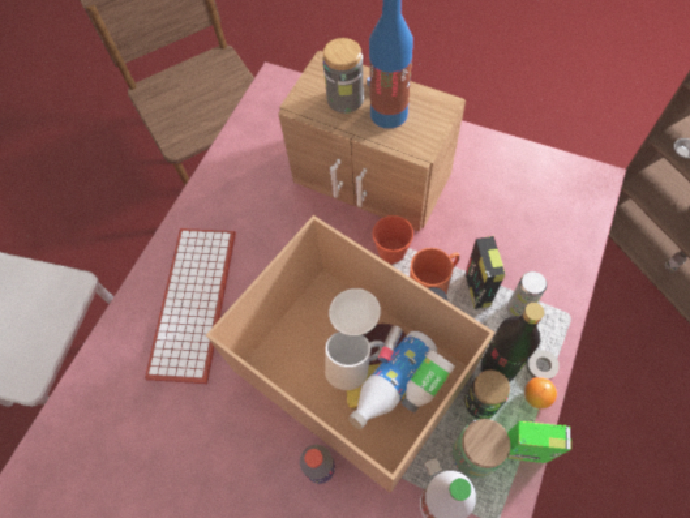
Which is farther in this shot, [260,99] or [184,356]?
[260,99]

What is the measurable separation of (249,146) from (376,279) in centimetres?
55.2

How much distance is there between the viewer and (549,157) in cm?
140.8

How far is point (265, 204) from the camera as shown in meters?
1.387

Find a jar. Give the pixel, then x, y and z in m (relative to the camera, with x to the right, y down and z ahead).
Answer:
[343,75], at (-0.002, -0.340, 1.085)

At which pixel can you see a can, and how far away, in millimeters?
(527,292), 1105 millimeters

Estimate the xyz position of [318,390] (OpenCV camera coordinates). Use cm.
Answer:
(-5.3, 26.9, 116.8)

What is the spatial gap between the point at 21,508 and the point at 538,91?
8.378 ft

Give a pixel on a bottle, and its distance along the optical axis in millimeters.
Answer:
[448,499], 838 millimeters

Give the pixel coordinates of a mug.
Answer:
(348, 355)

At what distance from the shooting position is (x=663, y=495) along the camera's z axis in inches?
74.49

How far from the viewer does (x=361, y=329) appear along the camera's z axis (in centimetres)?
108.0

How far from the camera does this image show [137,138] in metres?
2.706

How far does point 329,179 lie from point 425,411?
553 millimetres

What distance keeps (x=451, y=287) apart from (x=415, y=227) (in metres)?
0.164

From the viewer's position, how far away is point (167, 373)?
118.8 cm

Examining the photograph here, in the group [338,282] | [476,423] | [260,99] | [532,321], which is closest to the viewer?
[532,321]

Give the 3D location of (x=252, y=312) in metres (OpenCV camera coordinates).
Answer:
(-0.176, 0.102, 1.101)

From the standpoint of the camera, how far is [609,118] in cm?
262.8

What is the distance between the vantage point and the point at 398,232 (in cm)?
129.4

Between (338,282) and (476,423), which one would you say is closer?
(476,423)
